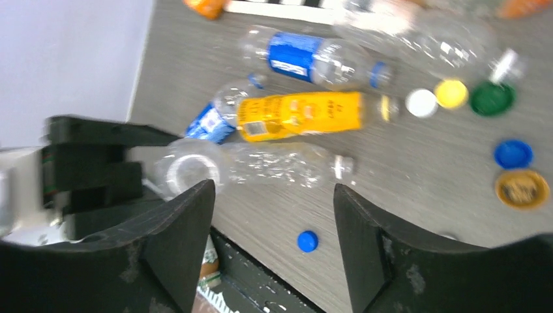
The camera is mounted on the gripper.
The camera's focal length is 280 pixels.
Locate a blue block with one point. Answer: Not found.
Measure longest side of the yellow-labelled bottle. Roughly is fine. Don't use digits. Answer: Two hundred eleven millimetres.
